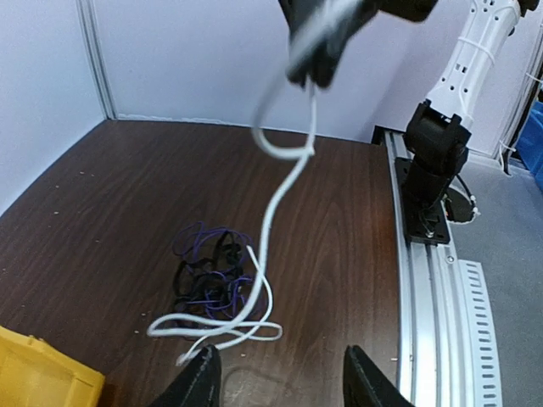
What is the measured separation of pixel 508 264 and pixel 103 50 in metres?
0.963

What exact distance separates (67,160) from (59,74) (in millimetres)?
218

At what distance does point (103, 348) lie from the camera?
0.246 m

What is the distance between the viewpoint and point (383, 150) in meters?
0.524

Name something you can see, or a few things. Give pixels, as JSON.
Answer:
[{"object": "white cable", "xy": [276, 203]}]

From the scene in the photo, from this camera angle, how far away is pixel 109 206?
0.405 metres

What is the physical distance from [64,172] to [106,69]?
1.051 ft

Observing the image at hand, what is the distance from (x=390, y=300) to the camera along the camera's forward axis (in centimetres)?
29.8

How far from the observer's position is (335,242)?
361mm

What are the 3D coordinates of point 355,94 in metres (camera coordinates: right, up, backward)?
(0.158, 0.240, -0.538)

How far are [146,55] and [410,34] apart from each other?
0.576 metres

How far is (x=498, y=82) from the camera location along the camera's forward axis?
16.59 inches

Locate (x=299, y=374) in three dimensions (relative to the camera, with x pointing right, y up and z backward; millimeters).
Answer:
(20, -154, -242)

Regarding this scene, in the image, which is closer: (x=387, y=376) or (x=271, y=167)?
(x=387, y=376)

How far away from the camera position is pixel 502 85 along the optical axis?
0.421 m

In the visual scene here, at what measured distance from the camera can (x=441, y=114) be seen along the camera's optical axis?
1.011 ft

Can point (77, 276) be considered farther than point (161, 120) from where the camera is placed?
No

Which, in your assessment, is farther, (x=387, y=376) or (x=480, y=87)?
(x=480, y=87)
